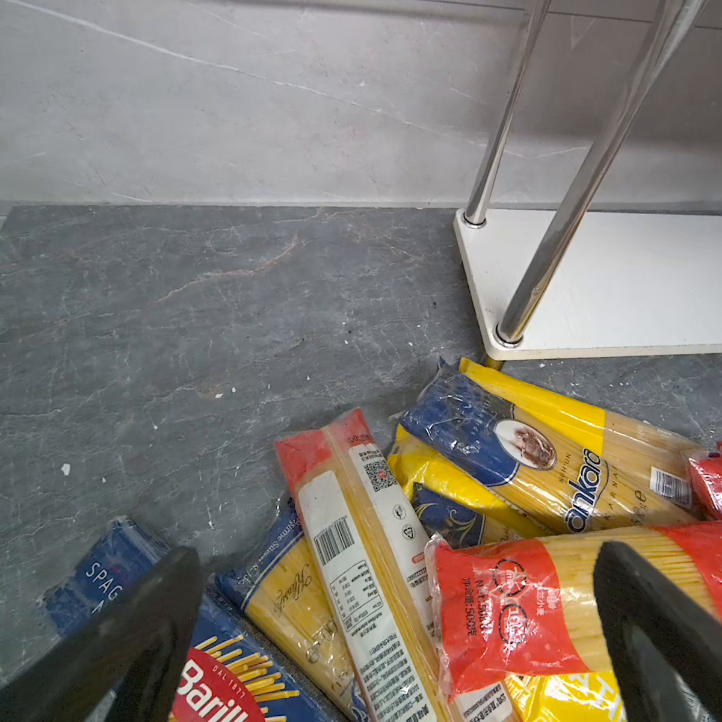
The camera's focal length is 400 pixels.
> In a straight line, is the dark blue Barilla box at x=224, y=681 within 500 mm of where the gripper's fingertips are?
yes
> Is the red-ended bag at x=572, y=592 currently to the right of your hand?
yes
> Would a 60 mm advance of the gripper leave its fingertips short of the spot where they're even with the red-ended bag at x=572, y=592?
yes
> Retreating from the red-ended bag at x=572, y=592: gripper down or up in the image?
up
